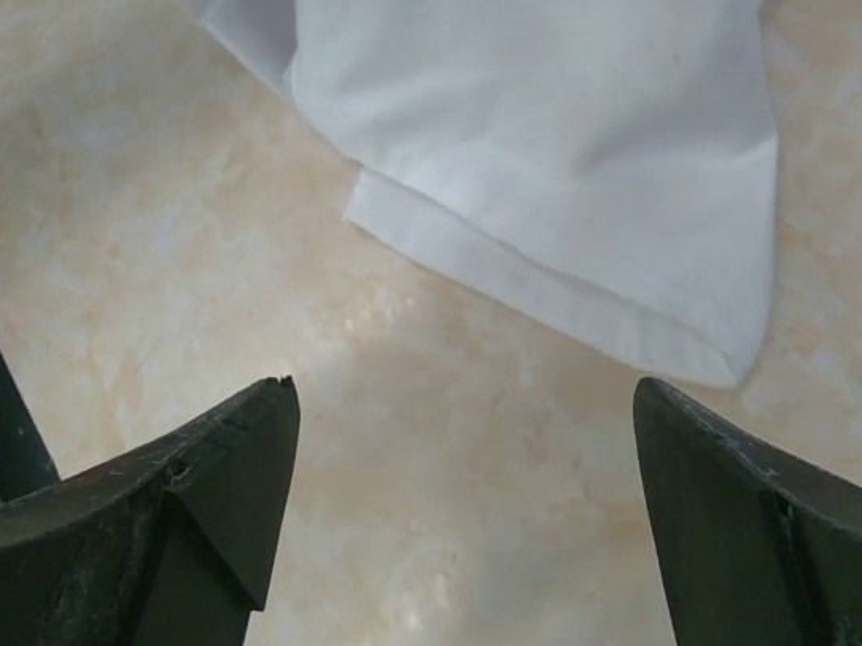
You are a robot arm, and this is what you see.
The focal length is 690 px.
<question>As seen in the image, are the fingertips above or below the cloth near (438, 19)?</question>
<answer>Below.</answer>
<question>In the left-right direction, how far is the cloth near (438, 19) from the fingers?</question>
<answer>Left: 1.1cm.</answer>
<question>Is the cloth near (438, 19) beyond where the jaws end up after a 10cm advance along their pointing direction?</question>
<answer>Yes.</answer>
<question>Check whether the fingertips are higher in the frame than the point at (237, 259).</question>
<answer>No.</answer>
